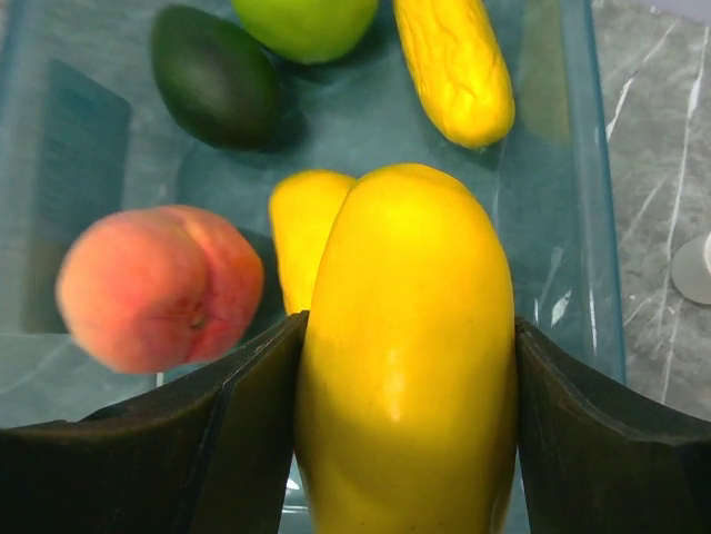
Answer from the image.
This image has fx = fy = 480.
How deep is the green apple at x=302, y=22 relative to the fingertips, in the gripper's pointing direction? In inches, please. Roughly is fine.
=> 7 in forward.
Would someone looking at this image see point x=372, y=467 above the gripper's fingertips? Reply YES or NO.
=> NO.
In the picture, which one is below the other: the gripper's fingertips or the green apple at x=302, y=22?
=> In the picture, the gripper's fingertips are below the green apple at x=302, y=22.
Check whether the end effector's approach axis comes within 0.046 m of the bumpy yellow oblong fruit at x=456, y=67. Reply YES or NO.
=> YES.
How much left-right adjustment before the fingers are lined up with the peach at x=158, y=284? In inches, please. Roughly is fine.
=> Estimate: 4 in to the left.
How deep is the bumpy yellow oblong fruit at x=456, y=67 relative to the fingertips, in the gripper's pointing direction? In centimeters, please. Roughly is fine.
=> Approx. 14 cm.
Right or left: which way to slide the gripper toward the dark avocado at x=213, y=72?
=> Easy: left.
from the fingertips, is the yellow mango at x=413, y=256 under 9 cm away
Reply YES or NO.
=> YES.
